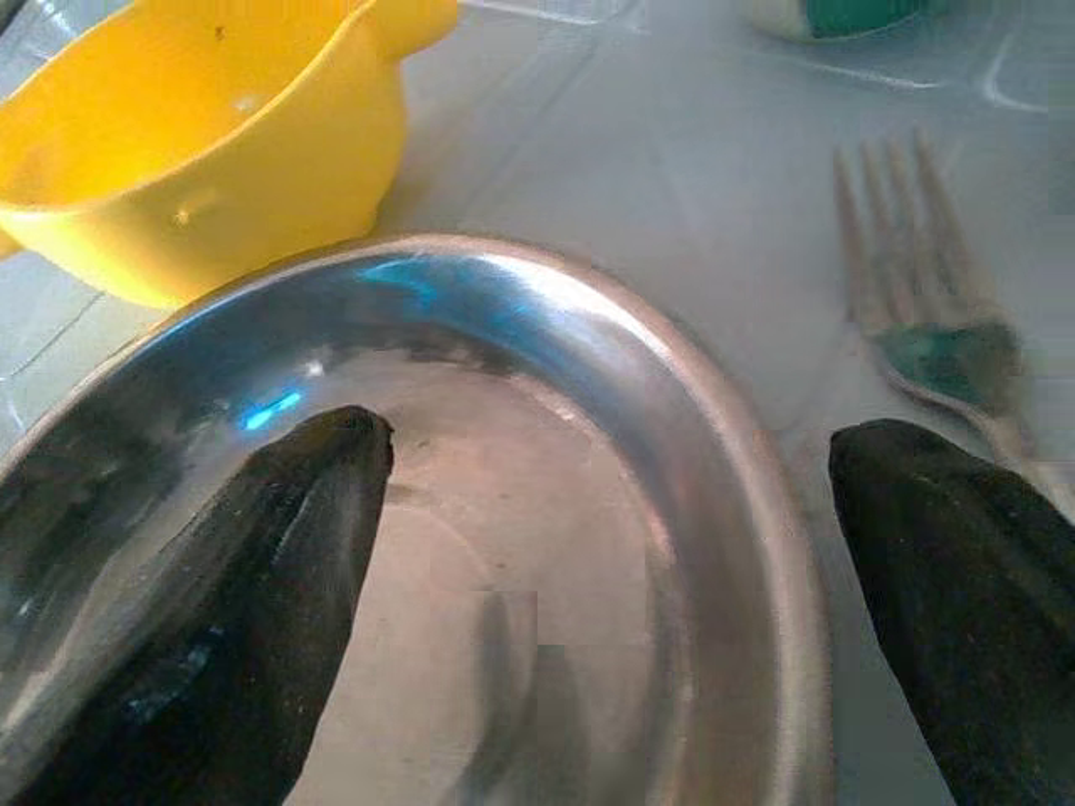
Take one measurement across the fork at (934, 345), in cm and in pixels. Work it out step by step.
Physical span ≈ 2.4 cm
Opposite edges: (883, 369), (1002, 314)
Span in the image = √((1002 − 883)² + (369 − 314)²) = 131 px
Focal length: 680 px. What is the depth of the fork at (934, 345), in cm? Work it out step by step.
Distance = focal length × physical span / span in the image = 680 × 2.4 / 131 = 12.5 cm
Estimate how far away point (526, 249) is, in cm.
13.3
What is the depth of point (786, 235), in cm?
15.2
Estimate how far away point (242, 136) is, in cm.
12.9
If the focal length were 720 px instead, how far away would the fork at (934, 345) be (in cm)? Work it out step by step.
Distance = focal length × physical span / span in the image = 720 × 2.4 / 131 = 13.2 cm
